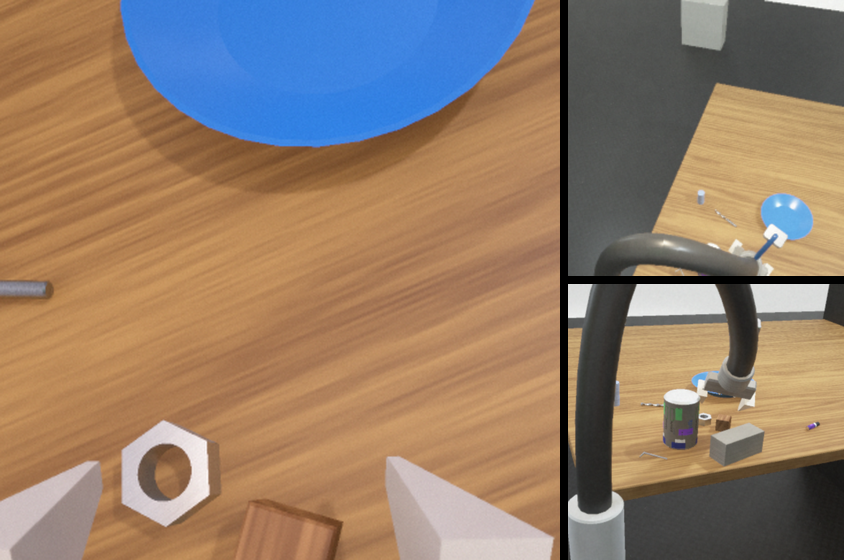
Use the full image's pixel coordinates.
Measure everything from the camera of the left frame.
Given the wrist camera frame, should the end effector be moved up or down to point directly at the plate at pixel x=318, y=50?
up
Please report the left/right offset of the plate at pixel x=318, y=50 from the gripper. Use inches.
1.2 in to the right
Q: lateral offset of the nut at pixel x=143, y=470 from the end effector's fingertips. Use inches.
1.6 in to the left
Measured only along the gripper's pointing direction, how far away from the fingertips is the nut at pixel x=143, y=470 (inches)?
~1.4 in
